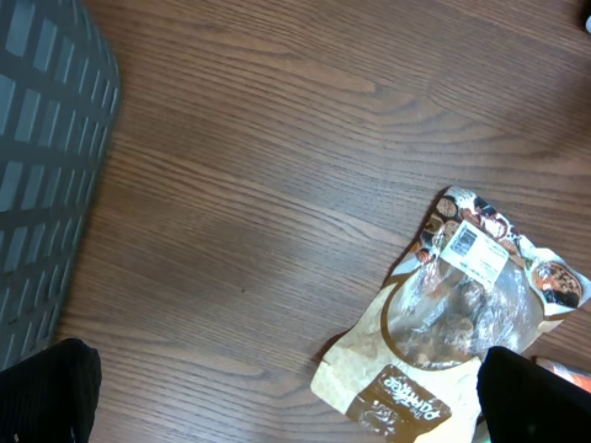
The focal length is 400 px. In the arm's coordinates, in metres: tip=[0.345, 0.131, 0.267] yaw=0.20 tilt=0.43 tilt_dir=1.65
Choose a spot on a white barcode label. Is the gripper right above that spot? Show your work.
White barcode label: at (474, 254)
Where the gripper would land: (268, 250)
Gap right in the picture ≈ 0.179 m
Gap up in the picture ≈ 0.001 m
Picture right, in the arm's axes = (cos(yaw), sin(yaw)) = (cos(0.20), sin(0.20)) = (0.980, 0.199)
Picture up, in the arm's axes = (-sin(yaw), cos(yaw)) = (-0.199, 0.980)
Move = gap right × picture right + gap up × picture up = 0.179 × (0.980, 0.199) + 0.001 × (-0.199, 0.980) = (0.175, 0.037) m
Target = tip + move = (0.345, 0.131) + (0.175, 0.037) = (0.520, 0.168) m
Length of the move = √(0.175² + 0.037²) = 0.179 m
Lined up (within 0.02 m)? 0.179 ≥ 0.02, so no
